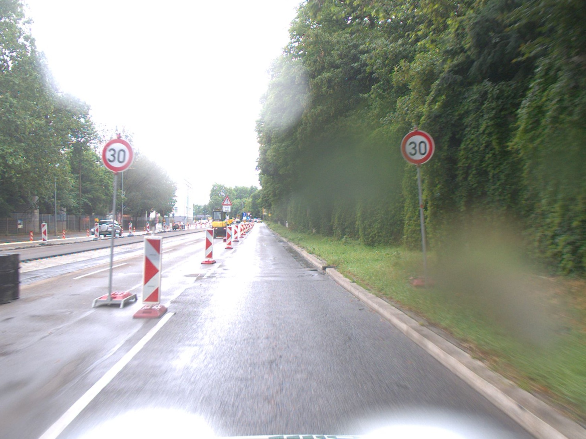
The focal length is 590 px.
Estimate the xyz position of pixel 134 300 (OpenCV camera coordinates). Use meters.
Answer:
(-3.03, 1.47, 11.24)

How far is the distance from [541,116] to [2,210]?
59.6 meters

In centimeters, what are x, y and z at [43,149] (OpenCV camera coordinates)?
(-2270, -607, 5345)

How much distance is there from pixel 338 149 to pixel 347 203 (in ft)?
10.5

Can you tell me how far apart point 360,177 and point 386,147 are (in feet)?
6.20

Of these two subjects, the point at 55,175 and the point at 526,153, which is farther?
the point at 55,175

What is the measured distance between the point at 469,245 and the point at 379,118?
14.9m

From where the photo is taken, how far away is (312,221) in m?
55.1

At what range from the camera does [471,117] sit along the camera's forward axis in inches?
571

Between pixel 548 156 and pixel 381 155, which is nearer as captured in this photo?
pixel 548 156

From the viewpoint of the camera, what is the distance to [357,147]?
3333cm

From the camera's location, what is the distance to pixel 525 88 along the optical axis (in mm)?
13742

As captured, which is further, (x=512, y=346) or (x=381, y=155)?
(x=381, y=155)

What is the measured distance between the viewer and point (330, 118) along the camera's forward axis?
38065 millimetres

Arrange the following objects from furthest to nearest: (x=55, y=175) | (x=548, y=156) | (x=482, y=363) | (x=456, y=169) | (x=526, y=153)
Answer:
(x=55, y=175) → (x=456, y=169) → (x=526, y=153) → (x=548, y=156) → (x=482, y=363)

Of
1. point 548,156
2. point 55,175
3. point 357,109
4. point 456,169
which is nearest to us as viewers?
point 548,156

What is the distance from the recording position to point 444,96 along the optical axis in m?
15.1

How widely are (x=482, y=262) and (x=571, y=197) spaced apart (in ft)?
16.0

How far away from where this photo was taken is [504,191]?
44.9 feet

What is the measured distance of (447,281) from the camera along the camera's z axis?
1106 centimetres

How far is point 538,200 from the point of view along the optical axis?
38.6ft

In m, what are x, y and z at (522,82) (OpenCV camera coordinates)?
(5.22, -2.98, 13.51)

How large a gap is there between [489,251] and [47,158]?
48492 millimetres
